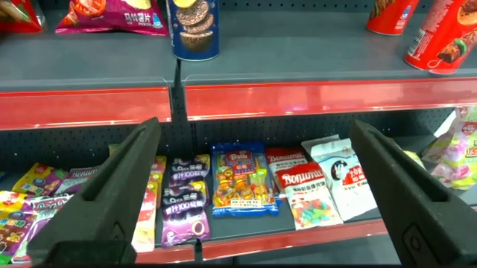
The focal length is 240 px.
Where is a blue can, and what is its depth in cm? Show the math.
Position in the image: (195, 27)
Edge pixels: (170, 30), (219, 30)
Apparent span = 219 - 170 = 49 px
Real span ~ 6.2 cm
Distance from the camera = focal length * real span / apparent span = 240 * 6.2 / 49 = 30.4 cm
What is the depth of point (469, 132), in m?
0.630
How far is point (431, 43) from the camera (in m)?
0.321
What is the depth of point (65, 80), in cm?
26.7
